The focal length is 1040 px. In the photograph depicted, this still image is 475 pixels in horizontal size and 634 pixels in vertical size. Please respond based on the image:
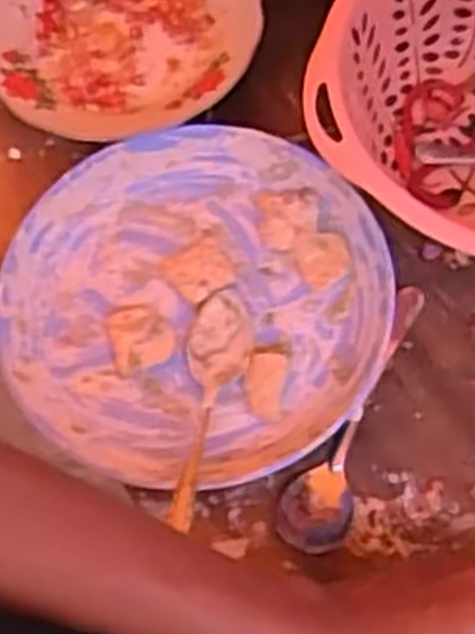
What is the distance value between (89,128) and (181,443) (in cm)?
21.2

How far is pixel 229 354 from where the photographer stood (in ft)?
2.002

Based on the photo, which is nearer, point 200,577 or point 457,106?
point 200,577

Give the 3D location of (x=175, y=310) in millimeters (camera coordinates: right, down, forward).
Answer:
(-37, -4, 628)

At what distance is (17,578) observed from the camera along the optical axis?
39.1 centimetres

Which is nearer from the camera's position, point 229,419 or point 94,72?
point 229,419

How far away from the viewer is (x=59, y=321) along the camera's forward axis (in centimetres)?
63.0

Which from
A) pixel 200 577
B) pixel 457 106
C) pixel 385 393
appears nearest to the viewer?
pixel 200 577

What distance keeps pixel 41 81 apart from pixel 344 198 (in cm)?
21.8

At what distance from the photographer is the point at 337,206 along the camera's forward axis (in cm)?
63.1

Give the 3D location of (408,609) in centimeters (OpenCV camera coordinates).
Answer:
(7.8, 13.3, 47.0)

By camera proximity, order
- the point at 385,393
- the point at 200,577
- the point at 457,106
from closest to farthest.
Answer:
the point at 200,577 → the point at 385,393 → the point at 457,106

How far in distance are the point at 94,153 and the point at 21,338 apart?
0.401ft

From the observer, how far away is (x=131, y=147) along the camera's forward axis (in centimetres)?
65.0

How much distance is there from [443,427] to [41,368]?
235mm

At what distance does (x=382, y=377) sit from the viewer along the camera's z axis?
602 millimetres

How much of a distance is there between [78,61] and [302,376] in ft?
0.867

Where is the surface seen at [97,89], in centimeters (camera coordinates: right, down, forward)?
(-9.1, -14.9, 68.8)

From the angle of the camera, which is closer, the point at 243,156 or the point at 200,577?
the point at 200,577

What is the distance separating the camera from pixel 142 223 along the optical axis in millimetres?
659

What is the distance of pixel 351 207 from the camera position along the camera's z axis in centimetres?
62.7

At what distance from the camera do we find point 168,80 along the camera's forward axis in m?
0.686

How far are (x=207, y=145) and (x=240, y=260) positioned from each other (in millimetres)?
76
